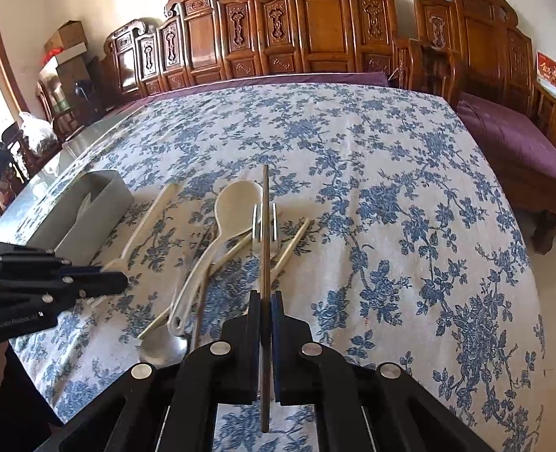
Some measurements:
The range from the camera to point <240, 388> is 6.3 cm.
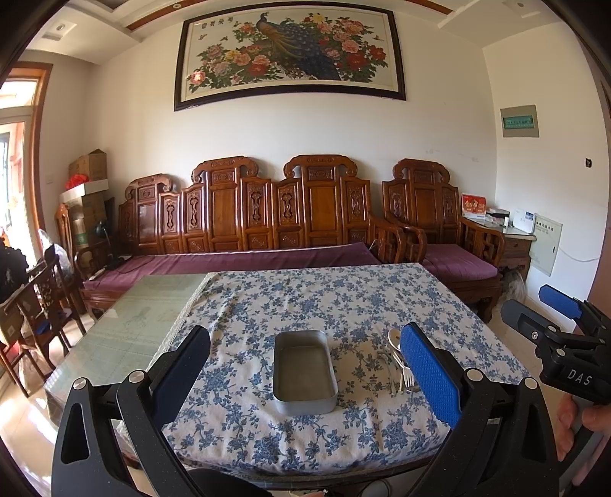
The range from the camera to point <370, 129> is 150.8 cm.
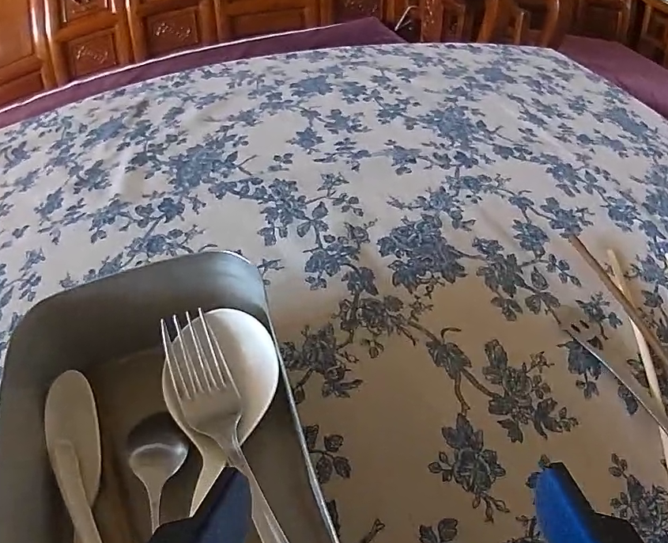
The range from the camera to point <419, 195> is 34.4 cm.
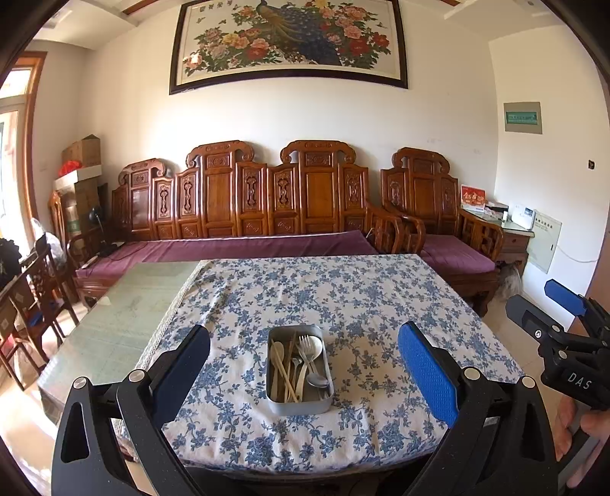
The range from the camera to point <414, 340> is 9.7 cm.
